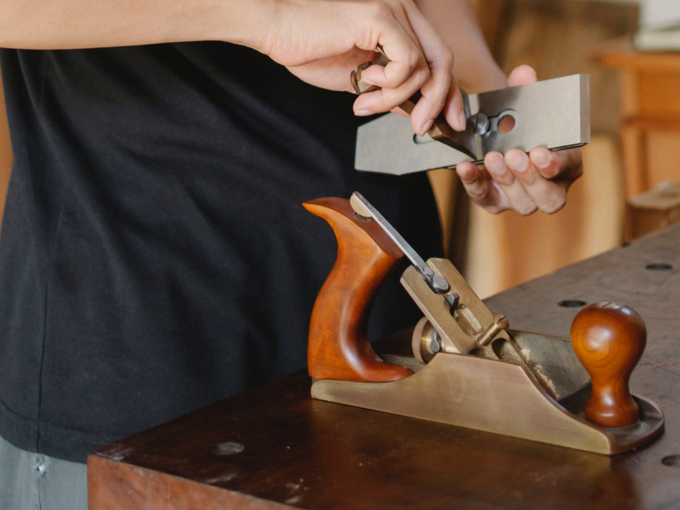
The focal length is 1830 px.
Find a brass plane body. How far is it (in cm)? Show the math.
Position in the image: (488, 376)
Edge pixels: (316, 381), (662, 429)
Apparent size = sqrt((662 - 316)**2 + (429 - 381)**2) = 349 px
Physical size ~ 22.0 cm
Depth = focal length * physical size / apparent size = 1830 * 22.0 / 349 = 115.4 cm
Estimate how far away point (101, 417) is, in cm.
131.4
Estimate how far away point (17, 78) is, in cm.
137.2
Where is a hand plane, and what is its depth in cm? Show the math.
Position in the image: (470, 350)
Edge pixels: (319, 292), (661, 425)
Apparent size = sqrt((661 - 319)**2 + (425 - 292)**2) = 367 px
Physical size ~ 23.3 cm
Depth = focal length * physical size / apparent size = 1830 * 23.3 / 367 = 116.2 cm
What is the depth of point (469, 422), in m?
1.14
